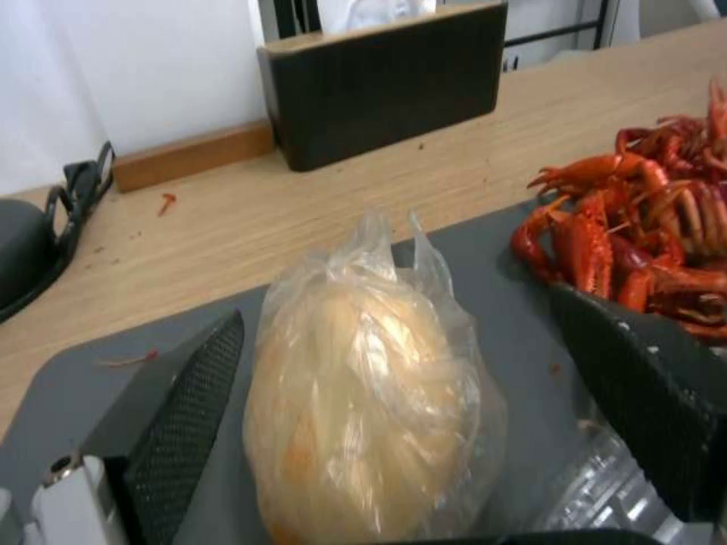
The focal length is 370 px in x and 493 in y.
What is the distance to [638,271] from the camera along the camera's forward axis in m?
0.160

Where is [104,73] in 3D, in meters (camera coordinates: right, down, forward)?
(-0.226, -0.134, 0.322)

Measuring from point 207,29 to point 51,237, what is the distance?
0.596 feet

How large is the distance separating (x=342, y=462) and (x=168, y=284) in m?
0.194

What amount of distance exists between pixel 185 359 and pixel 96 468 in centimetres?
2.7

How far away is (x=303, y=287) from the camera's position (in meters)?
0.120

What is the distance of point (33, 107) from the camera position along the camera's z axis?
34.4cm

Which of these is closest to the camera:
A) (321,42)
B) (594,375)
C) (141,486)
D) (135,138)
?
(141,486)

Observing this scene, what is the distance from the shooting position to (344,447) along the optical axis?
0.316 feet

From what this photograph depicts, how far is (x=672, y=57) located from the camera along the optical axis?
44.9 cm

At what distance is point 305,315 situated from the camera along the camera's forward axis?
11.2 centimetres

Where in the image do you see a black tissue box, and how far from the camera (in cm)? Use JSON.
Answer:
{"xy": [387, 83], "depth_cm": 32.5}

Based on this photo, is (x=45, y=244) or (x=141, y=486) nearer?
(x=141, y=486)

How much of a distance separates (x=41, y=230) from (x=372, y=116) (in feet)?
0.875

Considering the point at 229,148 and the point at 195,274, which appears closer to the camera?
the point at 195,274

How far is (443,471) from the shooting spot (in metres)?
0.103

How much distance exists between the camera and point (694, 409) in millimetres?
67

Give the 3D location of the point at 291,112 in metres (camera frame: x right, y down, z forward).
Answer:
(-0.057, -0.102, 0.305)
